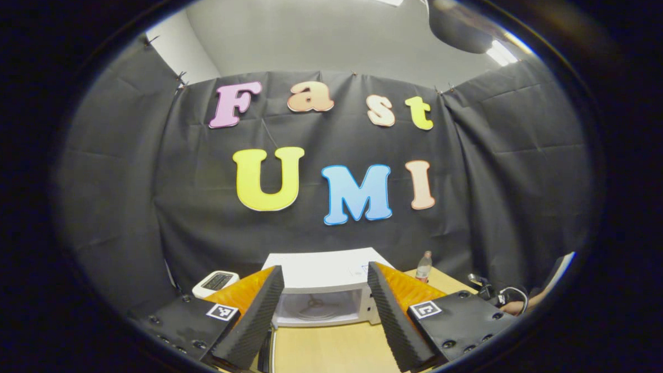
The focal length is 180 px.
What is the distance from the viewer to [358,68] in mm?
1892

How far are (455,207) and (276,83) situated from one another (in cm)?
137.8

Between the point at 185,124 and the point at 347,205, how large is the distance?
3.405ft

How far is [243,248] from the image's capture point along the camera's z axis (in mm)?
703

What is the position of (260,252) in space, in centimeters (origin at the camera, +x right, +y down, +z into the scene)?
(-32.6, 34.9, 72.3)

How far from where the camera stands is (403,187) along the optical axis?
923mm

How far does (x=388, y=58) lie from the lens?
64.11 inches

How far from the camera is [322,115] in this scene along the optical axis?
883mm

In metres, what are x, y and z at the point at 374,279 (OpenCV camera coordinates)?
(0.036, 0.086, 0.124)

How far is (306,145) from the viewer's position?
2.793 feet

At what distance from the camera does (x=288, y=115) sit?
2.790 ft

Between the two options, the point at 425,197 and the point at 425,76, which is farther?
the point at 425,76

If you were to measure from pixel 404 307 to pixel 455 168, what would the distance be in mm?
1162

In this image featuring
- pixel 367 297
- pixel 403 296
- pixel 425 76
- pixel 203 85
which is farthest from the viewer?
pixel 425 76

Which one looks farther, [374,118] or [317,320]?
[374,118]

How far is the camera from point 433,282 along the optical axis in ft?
2.135

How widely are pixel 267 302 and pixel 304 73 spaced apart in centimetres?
121.1

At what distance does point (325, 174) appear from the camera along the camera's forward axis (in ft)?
2.776

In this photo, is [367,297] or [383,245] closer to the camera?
[367,297]

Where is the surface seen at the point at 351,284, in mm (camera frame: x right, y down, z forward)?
(57, 298, 409)

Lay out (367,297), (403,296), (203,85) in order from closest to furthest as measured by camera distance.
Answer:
(403,296), (367,297), (203,85)

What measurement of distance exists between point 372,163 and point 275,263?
2.310 feet

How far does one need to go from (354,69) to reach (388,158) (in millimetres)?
1927
